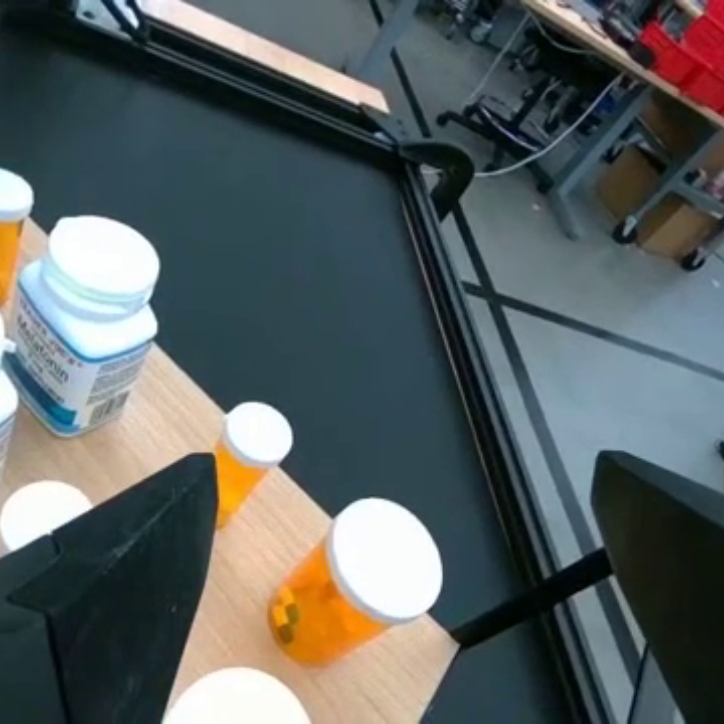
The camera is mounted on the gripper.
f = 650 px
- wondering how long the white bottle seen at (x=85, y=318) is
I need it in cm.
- 9.0 cm
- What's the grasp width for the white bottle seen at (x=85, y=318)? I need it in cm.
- 5.4 cm
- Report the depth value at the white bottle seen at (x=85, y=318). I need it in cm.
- 23.4 cm
